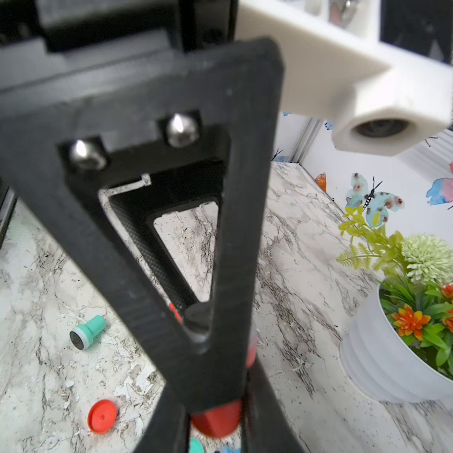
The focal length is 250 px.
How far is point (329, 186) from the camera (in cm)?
74.1
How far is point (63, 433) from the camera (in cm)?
24.1
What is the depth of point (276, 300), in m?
0.41
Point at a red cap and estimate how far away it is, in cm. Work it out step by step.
Pixel: (103, 412)
Edge pixels: (89, 411), (114, 422)
Size in the image = √((114 - 89)² + (422 - 411)²) = 27 px
True size ≈ 2.8 cm
Distance = focal length × true size / size in the image = 250 × 2.8 / 27 = 25.9 cm
